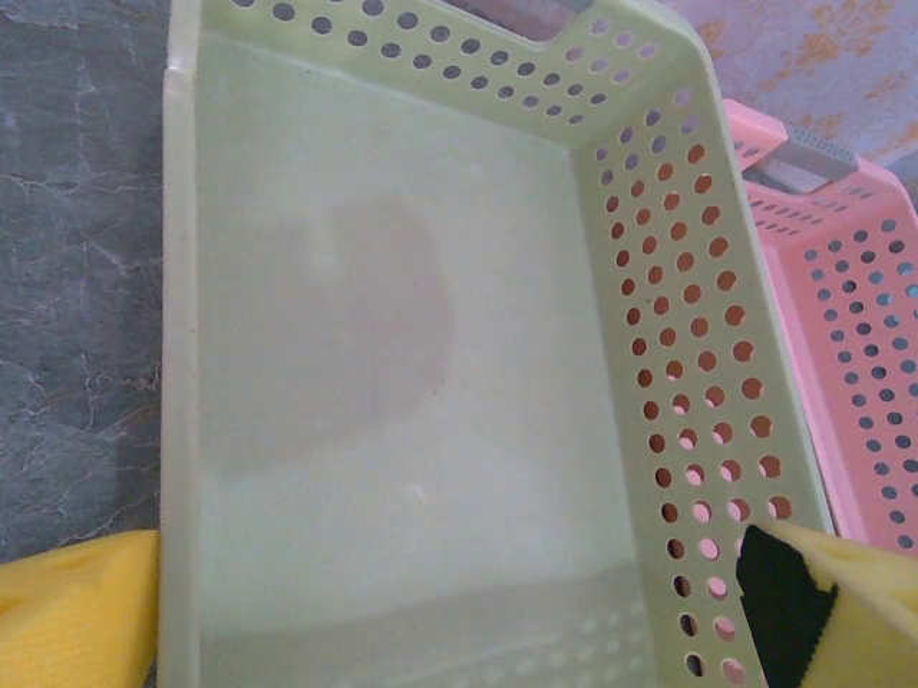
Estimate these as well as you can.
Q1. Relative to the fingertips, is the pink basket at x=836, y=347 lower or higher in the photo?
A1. Higher.

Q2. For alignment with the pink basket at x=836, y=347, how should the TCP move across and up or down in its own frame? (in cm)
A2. Right 27.2 centimetres / down 10.5 centimetres.

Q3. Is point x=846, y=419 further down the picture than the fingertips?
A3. No.

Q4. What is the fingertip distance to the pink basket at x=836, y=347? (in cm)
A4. 41.7 centimetres.

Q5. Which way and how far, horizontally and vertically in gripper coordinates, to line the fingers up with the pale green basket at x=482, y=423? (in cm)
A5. Right 0.9 centimetres / down 5.1 centimetres.

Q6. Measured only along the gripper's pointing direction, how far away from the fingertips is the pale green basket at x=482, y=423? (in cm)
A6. 11.6 centimetres.

